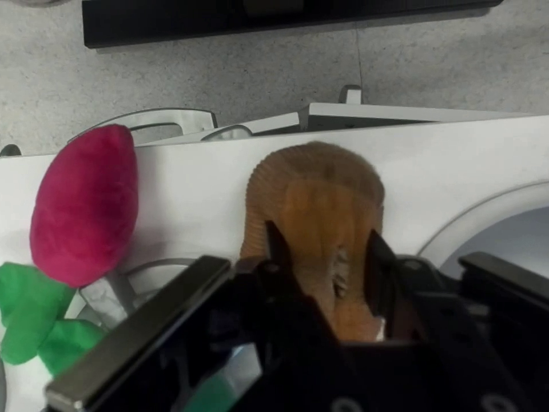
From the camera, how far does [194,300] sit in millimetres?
108

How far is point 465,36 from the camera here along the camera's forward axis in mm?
646

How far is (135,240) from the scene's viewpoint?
0.757ft

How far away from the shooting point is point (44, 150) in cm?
72.0

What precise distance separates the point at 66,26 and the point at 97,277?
68.0cm

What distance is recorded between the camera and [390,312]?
13.3 cm

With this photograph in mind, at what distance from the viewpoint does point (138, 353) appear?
8.9 cm

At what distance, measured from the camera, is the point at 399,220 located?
217 mm

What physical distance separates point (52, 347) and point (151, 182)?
3.75 inches

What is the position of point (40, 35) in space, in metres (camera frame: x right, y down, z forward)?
(-0.410, -0.299, 0.713)

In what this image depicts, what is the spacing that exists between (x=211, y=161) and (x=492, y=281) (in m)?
0.148

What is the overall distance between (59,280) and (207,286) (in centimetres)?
11.4

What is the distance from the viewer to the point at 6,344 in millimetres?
189

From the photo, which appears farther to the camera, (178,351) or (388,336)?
(388,336)

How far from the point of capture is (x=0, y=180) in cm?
23.9

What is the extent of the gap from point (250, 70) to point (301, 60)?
3.30 inches

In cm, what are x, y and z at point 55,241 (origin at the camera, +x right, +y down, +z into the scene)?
(-9.7, 1.6, 18.1)

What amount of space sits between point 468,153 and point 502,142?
0.017m

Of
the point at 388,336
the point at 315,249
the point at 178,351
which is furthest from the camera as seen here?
the point at 315,249

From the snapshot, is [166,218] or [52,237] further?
[166,218]

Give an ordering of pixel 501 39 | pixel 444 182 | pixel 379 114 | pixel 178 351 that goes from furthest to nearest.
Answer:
pixel 501 39, pixel 379 114, pixel 444 182, pixel 178 351

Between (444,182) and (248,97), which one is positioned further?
(248,97)

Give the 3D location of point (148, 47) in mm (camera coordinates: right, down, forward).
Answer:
(-212, -268, 696)
